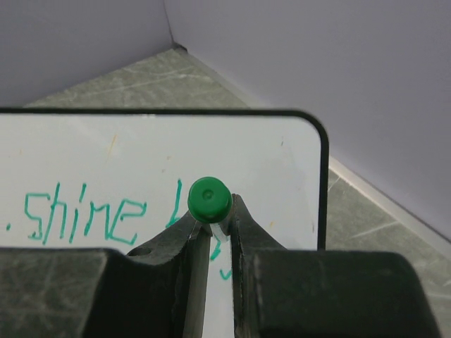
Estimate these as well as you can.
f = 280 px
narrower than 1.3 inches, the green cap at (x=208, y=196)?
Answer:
Yes
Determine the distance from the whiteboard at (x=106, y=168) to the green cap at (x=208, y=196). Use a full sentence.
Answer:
The segment joining the whiteboard at (x=106, y=168) and the green cap at (x=208, y=196) has a length of 6.0 inches.
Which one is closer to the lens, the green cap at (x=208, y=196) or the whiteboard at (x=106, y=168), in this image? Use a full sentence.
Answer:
Of the green cap at (x=208, y=196) and the whiteboard at (x=106, y=168), the lower depth value goes to the green cap.
